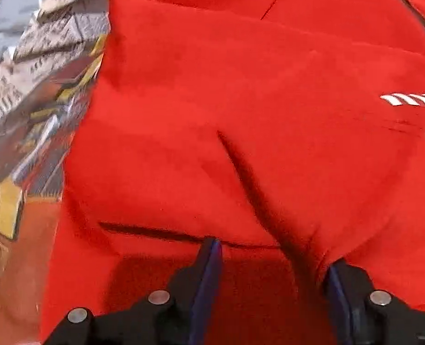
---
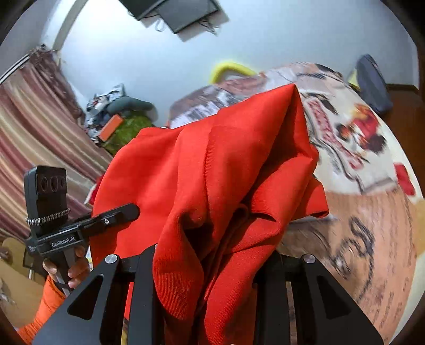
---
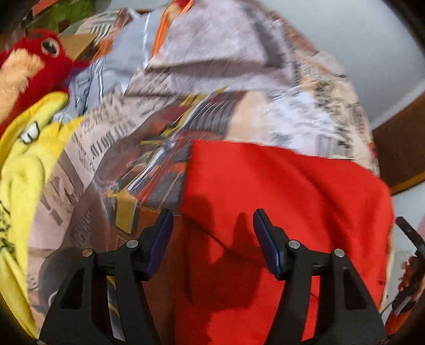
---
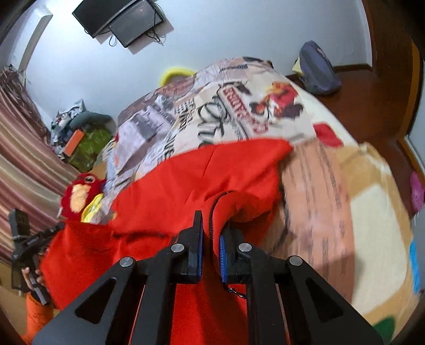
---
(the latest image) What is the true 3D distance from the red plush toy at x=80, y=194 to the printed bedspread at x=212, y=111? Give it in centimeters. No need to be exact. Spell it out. Sixty-nine centimetres
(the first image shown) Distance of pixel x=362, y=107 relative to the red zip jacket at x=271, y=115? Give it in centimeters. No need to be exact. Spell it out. Five centimetres
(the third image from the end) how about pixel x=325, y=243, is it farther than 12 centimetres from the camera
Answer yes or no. Yes
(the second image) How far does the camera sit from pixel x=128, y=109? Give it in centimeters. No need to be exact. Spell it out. One hundred thirty-six centimetres
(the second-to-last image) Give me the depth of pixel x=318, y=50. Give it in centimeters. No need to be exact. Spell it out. Thirty-four centimetres
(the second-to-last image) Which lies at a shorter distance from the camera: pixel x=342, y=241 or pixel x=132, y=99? Pixel x=342, y=241
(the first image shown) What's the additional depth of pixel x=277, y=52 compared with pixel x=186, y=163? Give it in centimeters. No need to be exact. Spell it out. Three centimetres
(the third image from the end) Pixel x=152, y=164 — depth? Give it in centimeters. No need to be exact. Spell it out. Eighteen centimetres
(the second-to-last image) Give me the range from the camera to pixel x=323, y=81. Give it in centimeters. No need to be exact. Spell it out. Twenty-nine centimetres
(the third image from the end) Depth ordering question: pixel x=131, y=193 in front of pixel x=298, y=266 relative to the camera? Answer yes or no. No
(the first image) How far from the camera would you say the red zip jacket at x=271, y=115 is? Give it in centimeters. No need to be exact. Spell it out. Fifteen centimetres
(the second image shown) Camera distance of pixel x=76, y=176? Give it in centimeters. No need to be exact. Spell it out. One hundred thirty centimetres
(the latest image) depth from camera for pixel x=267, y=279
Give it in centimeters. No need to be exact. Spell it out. Five centimetres
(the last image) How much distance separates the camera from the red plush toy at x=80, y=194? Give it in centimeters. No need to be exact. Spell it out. Sixty centimetres
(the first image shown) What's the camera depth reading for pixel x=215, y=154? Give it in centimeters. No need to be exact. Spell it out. Fifteen centimetres
